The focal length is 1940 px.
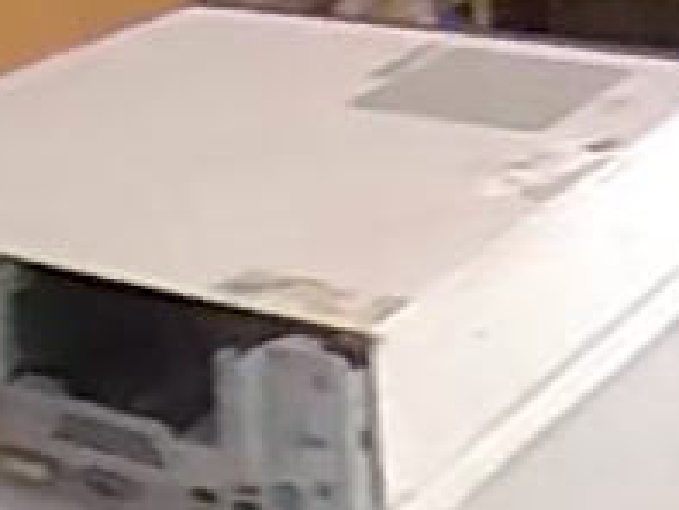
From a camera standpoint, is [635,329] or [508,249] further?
[635,329]

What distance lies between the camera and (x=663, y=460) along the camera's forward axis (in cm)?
87.9

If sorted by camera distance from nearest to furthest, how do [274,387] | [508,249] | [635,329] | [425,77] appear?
[274,387], [508,249], [635,329], [425,77]

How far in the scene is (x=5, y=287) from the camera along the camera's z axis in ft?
2.648

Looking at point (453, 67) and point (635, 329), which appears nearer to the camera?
point (635, 329)

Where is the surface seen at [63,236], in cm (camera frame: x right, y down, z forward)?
(-10.6, -0.8, 77.2)

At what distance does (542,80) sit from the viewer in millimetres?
947

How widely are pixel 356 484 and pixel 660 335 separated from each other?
230 mm

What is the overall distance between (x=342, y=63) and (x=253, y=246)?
0.839 feet

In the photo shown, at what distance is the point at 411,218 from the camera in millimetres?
786

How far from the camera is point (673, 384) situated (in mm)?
876

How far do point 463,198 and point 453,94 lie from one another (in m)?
0.143

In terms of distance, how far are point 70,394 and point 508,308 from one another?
0.571 ft

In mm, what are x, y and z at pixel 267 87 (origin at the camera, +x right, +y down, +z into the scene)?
(-35, -82, 957)

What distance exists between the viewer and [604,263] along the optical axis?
809mm

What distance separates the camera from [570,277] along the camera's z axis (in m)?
0.785

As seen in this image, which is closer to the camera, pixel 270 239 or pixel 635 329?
pixel 270 239

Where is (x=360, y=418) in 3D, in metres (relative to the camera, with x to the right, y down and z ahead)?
(0.007, 0.057, 0.682)

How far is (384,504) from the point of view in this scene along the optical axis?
2.306ft

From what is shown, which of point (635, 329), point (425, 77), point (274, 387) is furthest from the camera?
point (425, 77)

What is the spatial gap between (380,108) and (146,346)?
0.177 m

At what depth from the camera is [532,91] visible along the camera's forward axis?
93.5 cm

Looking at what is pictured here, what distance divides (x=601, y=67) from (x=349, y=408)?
333mm
